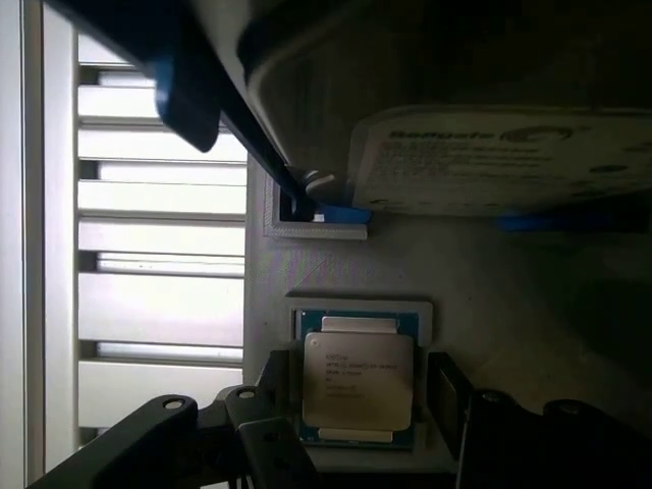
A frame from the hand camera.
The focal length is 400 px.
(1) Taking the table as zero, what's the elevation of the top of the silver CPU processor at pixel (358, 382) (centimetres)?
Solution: 1.8
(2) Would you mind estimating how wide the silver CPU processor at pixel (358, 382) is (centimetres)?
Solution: 4.1
